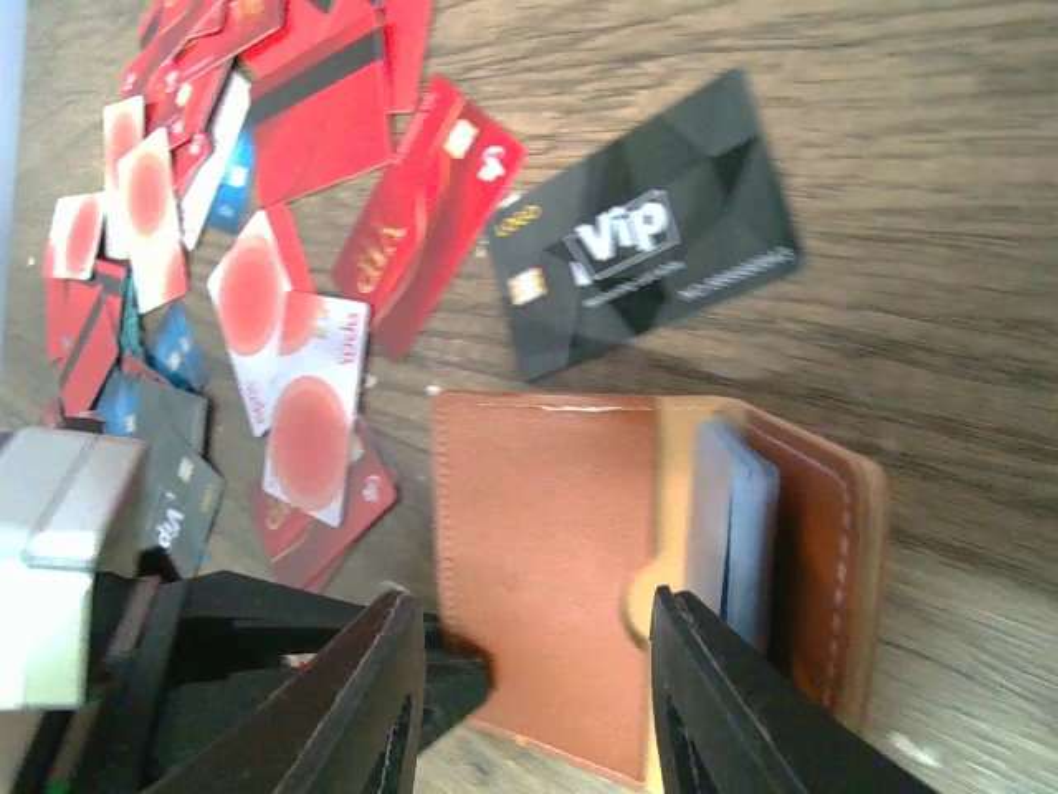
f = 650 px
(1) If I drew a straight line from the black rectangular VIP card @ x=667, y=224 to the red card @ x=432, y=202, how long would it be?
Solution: 87 mm
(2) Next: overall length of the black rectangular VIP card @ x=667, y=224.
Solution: 84 mm
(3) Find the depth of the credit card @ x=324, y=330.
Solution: 250 mm
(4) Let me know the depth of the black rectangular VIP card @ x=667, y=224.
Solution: 166 mm
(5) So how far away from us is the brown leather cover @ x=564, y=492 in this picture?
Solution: 157 mm
